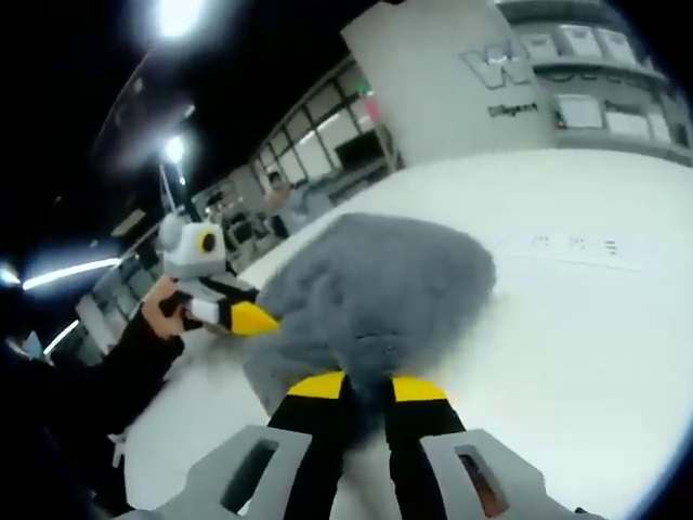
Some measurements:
* **real distance point (434, 129) to point (459, 184):** 2687mm
* **real distance point (505, 428) to point (473, 106):** 2993mm
* **real distance point (409, 158) to point (459, 183):** 2952mm
* **point (434, 129) range from camera:** 2482mm
* **point (505, 428) distance to camera:** 85mm
* **less depth (point (306, 387) vs point (459, 184)):** Point (306, 387)
* **point (473, 106) camera range:** 1943mm
* **point (459, 183) z distance from camera:** 481mm
